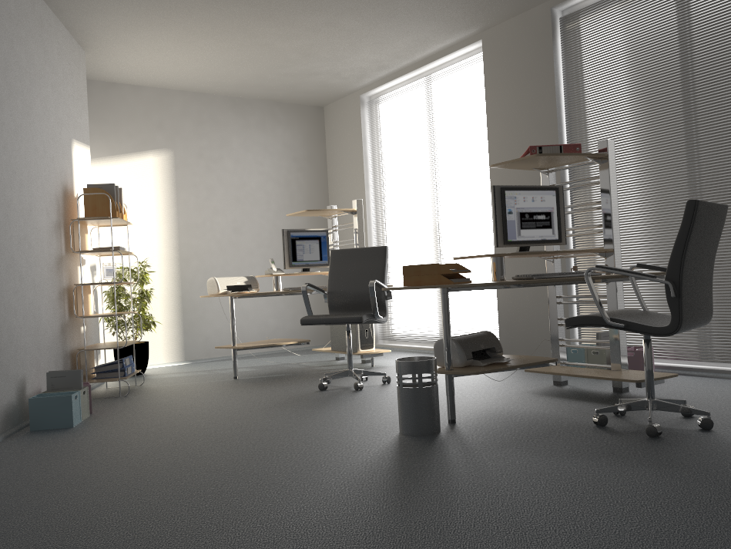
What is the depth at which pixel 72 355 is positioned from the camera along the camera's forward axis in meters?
5.31

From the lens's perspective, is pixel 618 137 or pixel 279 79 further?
pixel 279 79

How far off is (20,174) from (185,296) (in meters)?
3.17

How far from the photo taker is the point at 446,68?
267 inches

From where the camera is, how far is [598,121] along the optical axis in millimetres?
5338

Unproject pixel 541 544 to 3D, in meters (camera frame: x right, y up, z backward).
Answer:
(0.50, -0.76, -1.93)

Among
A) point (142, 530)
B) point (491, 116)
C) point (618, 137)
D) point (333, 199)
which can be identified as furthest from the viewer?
point (333, 199)

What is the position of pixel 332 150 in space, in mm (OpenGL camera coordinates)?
(-408, 1526, -8431)

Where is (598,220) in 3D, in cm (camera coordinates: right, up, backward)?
(183, 43, -537)

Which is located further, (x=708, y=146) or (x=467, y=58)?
(x=467, y=58)

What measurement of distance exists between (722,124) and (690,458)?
2753mm

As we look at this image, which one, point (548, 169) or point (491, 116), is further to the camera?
point (491, 116)

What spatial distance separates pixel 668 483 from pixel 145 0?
4800 millimetres

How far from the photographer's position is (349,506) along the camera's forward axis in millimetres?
2347

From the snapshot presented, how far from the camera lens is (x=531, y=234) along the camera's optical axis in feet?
13.8

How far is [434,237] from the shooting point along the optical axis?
23.5ft

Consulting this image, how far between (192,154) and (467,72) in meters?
3.11

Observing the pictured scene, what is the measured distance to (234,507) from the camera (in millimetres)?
2412

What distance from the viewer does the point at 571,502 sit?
7.43 ft

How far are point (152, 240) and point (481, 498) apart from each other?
5.71 m

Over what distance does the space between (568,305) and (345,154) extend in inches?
144

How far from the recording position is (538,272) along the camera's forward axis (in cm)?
580

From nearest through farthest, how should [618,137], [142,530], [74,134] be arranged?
1. [142,530]
2. [618,137]
3. [74,134]
